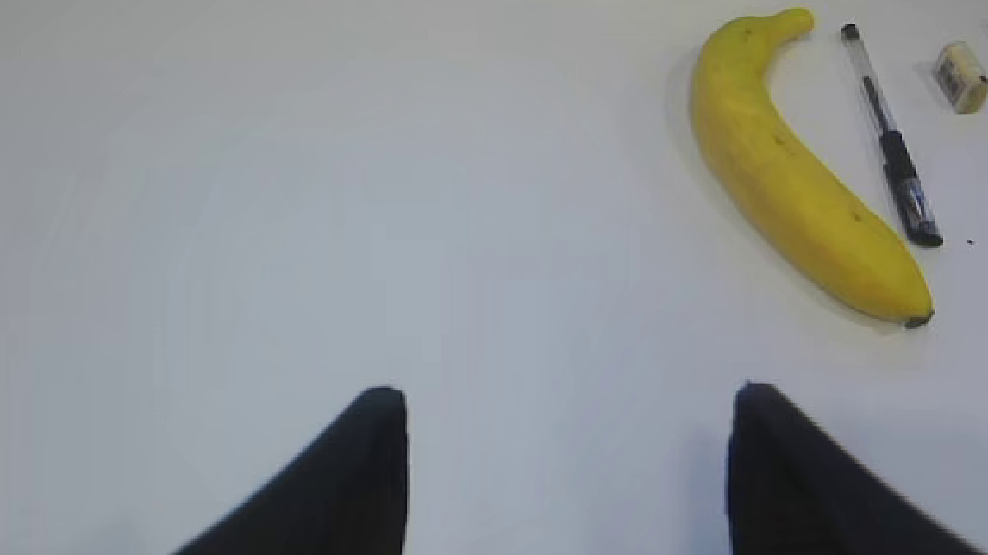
Moving the banana away from the photo's centre by pushing: which side is the pusher on, right or left?
left
To set a sponge in the same half of the image as the banana, should the robot put it in the right or left half?
right
